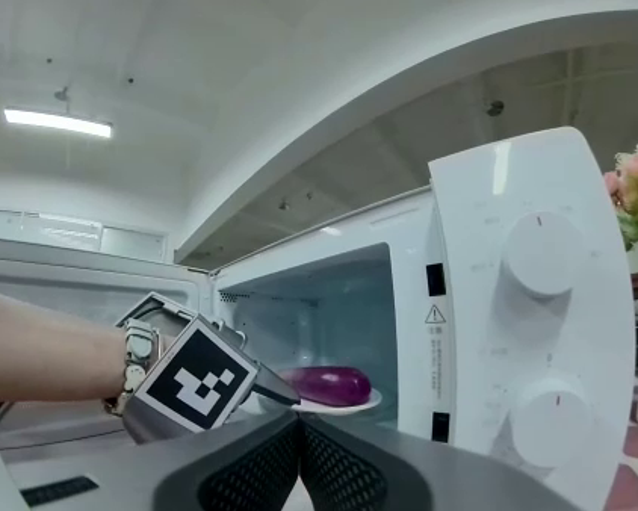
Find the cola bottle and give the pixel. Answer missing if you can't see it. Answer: missing
What's the distance from my viewpoint to the eggplant? Answer missing if you can't see it. Answer: The eggplant sits about 22 centimeters away.
How far are the spot at (188, 164) and the spot at (109, 206) from each other? Answer: Close to 134 centimeters.
